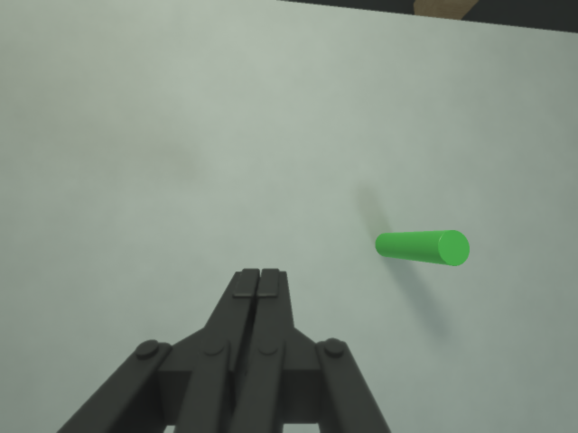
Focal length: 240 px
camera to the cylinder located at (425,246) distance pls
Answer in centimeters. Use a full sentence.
From where the picture was taken, the cylinder located at (425,246) is about 18.1 centimeters away.
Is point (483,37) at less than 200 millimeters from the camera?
no
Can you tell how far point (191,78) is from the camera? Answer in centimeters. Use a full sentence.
Point (191,78) appears at a camera distance of 24.1 centimeters.
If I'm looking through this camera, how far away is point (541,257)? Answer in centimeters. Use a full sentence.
Point (541,257) lies at roughly 28.7 centimeters from the camera.
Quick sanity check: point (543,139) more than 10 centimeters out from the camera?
yes
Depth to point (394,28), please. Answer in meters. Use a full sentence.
The camera sees point (394,28) at a depth of 0.285 meters.
